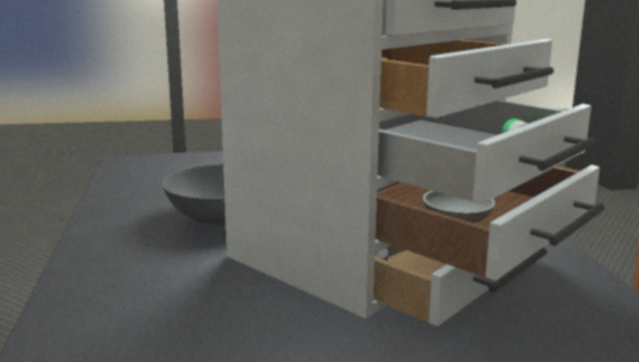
The segment joining the bowl at 457,206 and the point at 296,99 has a length of 10.3 inches.
The bowl at 457,206 appears at a camera distance of 33.5 inches.
Between the point at 542,260 and the point at 296,99, the one more in the foreground is the point at 296,99.
